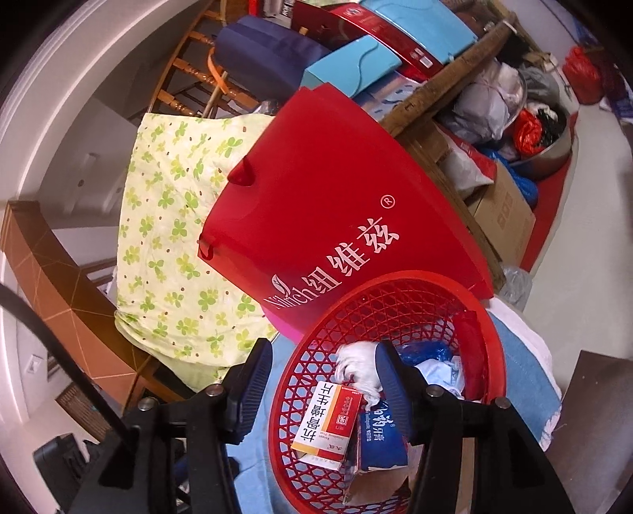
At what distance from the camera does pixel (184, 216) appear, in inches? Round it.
42 inches

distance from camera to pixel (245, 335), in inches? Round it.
41 inches

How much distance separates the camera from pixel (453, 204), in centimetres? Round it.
47 centimetres

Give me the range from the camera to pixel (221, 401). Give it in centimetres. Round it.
7 centimetres

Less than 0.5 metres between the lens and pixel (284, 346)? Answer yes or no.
no

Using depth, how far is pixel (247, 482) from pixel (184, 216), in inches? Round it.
45 inches

